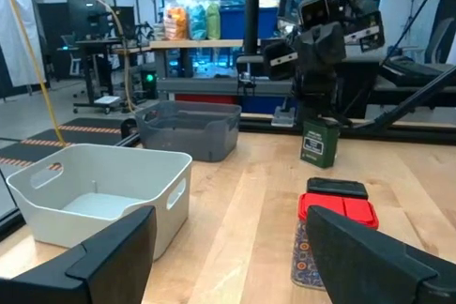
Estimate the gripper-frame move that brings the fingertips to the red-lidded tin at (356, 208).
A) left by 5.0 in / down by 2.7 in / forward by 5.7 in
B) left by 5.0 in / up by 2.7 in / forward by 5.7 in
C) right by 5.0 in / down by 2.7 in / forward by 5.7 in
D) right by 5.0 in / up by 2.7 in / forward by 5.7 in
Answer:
C
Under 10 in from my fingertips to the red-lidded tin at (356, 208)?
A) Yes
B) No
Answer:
A
